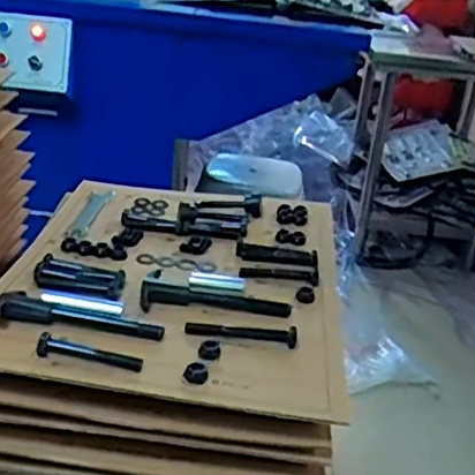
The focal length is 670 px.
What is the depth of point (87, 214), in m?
0.719
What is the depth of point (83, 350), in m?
0.476
